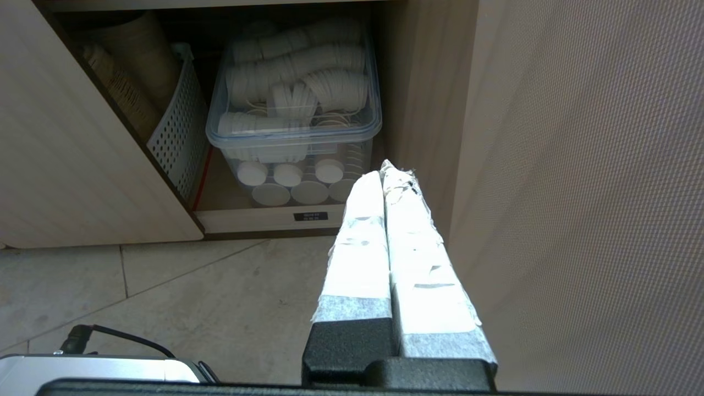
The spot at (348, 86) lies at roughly 27.3 inches from the camera.
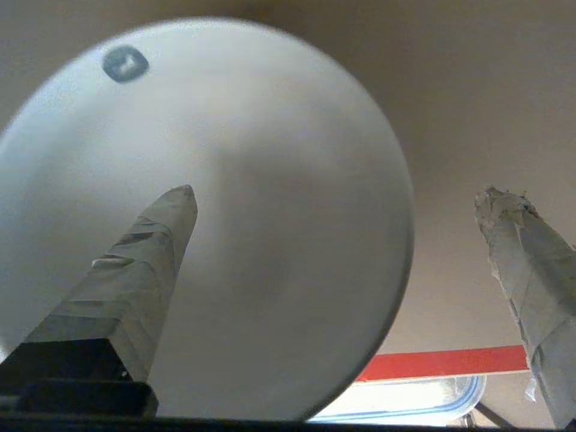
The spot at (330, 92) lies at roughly 5.0 inches from the camera.
